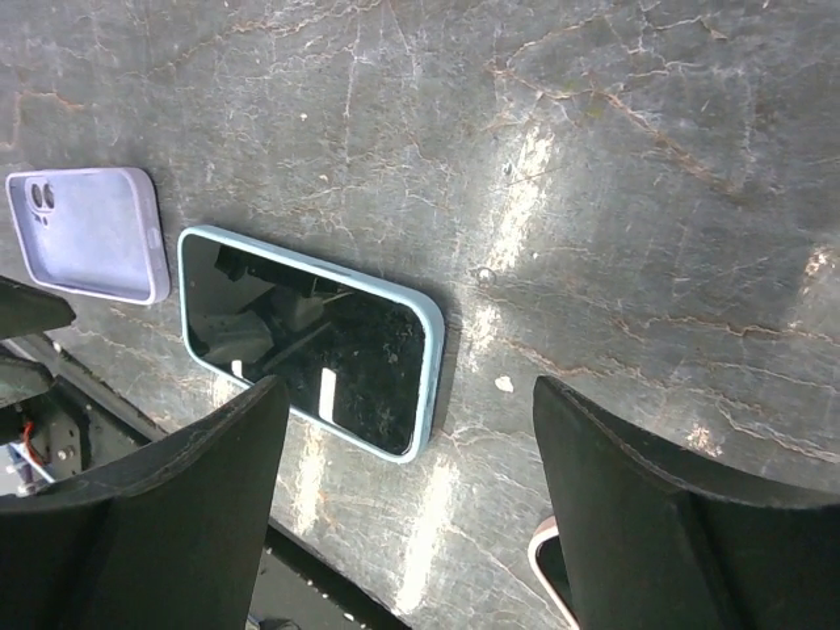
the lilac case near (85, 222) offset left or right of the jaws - 20 cm left.
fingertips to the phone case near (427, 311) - 5 cm.
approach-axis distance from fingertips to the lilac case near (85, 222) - 17 cm.
